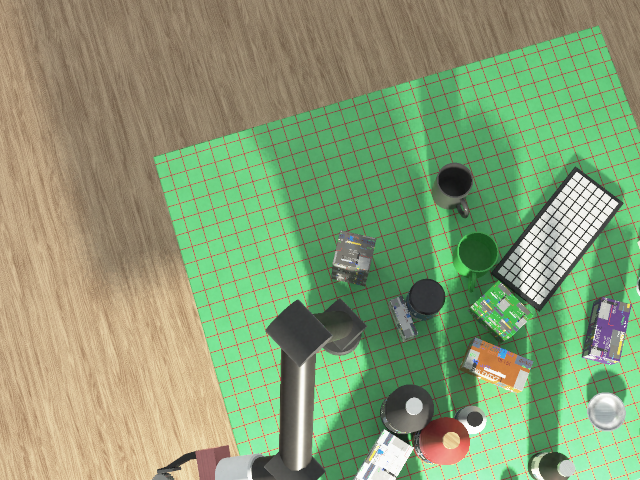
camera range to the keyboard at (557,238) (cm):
233
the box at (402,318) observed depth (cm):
224
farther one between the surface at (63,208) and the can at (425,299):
surface at (63,208)
